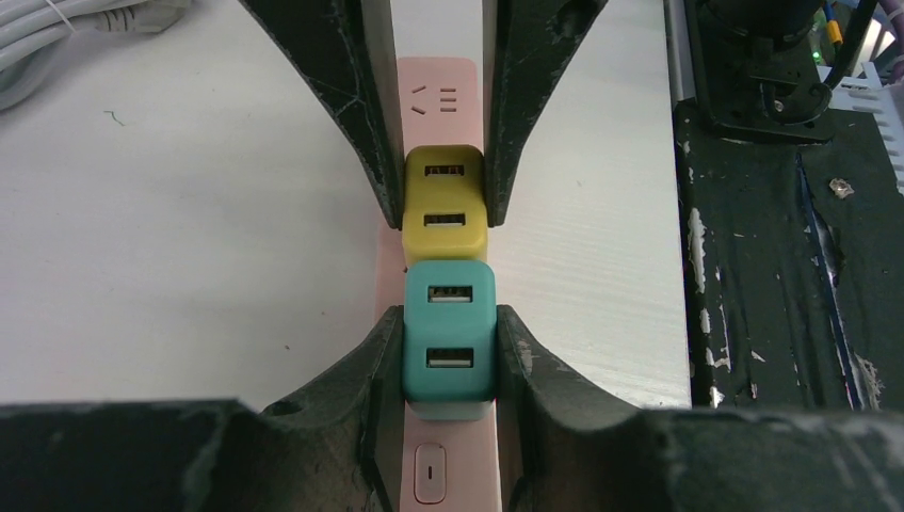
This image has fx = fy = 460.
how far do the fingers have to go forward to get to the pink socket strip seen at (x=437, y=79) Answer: The pink socket strip seen at (x=437, y=79): 13.3 centimeters.
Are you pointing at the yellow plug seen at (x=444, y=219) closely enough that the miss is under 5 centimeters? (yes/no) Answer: Yes.
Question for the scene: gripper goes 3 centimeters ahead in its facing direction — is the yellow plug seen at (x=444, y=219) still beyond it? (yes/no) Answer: No.
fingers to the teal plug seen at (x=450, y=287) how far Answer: I'd put it at 2.3 centimeters.
